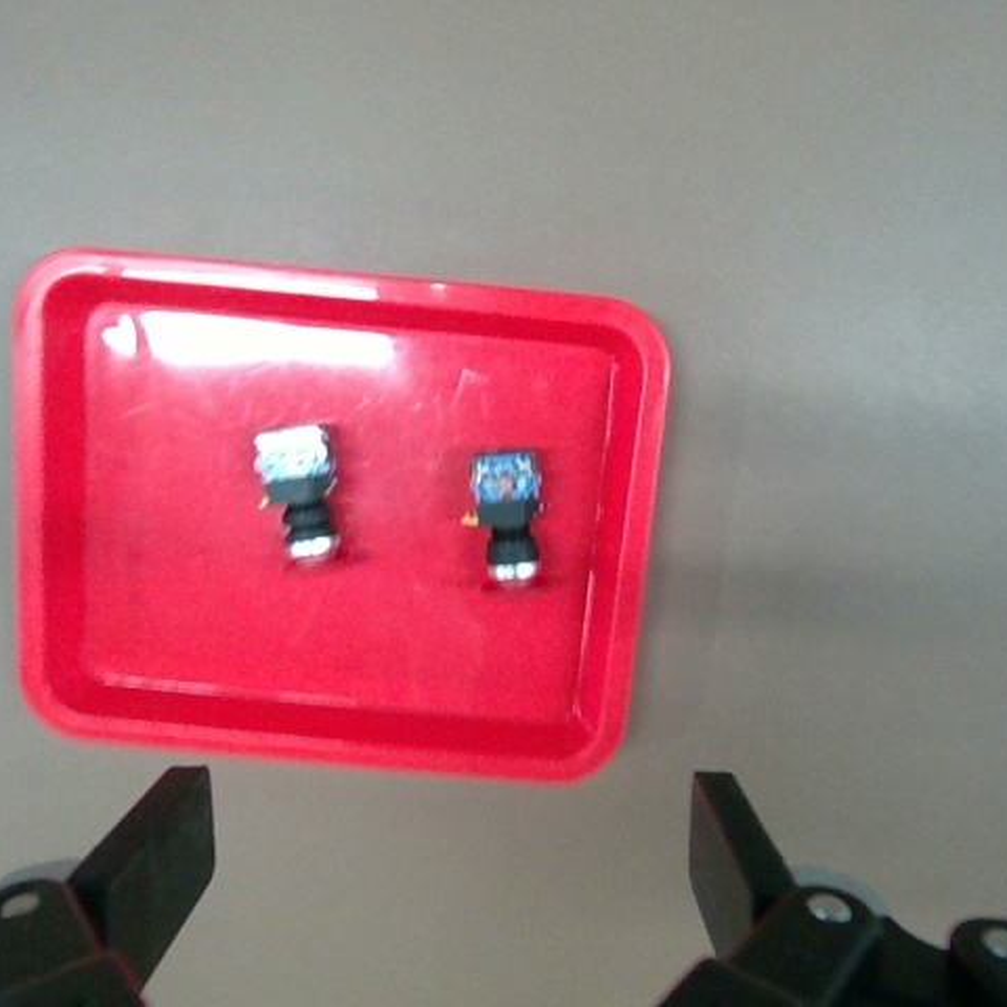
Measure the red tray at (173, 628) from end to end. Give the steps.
Physical size ≈ 33.1 cm
Opposite edges: (17, 488), (646, 545)
Size in pixels = √((646 - 17)² + (545 - 488)²) = 632 px
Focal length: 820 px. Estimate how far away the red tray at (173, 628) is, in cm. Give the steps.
Depth = focal length · physical size / size in pixels = 820 · 33.1 / 632 = 42.9 cm
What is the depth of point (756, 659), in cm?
47.3
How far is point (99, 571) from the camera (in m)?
0.456
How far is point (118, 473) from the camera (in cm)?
44.7
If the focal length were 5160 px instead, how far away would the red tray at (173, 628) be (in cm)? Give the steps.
Depth = focal length · physical size / size in pixels = 5160 · 33.1 / 632 = 270.2 cm
